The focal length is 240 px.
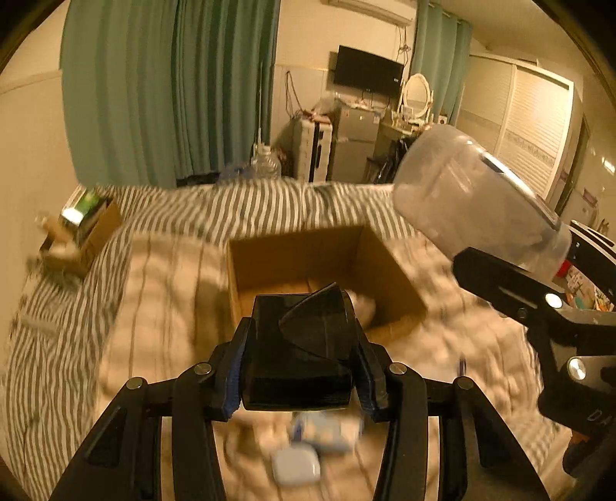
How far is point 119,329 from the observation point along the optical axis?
9.02 inches

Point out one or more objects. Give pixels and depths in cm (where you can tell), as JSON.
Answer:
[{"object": "open cardboard box", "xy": [270, 262], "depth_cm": 36.3}, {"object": "pale blue packet", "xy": [327, 434], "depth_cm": 19.8}, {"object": "small white case", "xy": [297, 468]}]

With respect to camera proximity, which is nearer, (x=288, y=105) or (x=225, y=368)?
(x=225, y=368)

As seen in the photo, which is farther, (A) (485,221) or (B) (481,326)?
(B) (481,326)

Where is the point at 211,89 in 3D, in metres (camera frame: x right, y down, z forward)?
(-0.813, -1.623, 1.653)

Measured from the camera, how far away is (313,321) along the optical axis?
0.103 metres

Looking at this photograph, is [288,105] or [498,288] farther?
[288,105]

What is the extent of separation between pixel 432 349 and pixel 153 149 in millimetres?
1894

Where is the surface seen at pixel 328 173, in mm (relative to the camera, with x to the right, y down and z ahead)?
(280, -846, 2095)

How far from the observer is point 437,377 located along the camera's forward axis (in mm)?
243

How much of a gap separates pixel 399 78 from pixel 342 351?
2749 millimetres

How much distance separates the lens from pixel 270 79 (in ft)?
5.570

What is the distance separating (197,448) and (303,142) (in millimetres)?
2052

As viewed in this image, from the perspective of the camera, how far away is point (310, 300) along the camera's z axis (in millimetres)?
115

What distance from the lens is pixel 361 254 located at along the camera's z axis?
1.277 ft

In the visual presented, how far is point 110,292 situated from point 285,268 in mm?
319

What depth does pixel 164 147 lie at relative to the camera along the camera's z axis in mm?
1586

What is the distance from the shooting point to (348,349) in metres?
0.094
